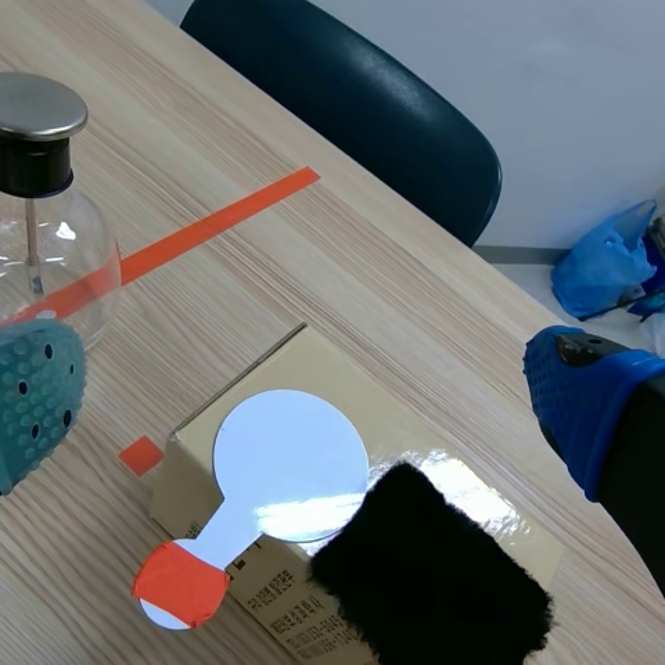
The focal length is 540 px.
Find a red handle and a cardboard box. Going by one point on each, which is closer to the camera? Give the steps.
Red handle: at (183, 582), depth ~ 19.2 cm
Cardboard box: at (250, 568), depth ~ 24.9 cm
Comparison: 19.2 < 24.9
Answer: red handle
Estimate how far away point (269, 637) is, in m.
0.28
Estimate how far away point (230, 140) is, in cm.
53.7
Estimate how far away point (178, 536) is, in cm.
28.7
